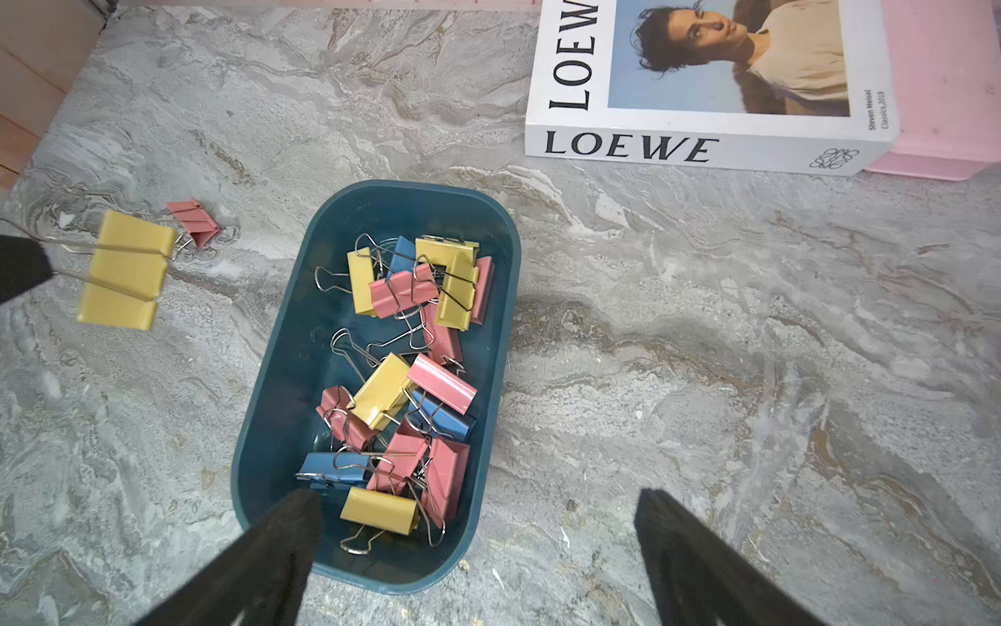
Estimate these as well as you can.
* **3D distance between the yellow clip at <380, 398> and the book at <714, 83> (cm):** 36
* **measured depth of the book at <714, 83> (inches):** 11
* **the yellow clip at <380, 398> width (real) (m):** 0.03
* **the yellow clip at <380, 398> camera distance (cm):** 27
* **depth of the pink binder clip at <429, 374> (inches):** 10
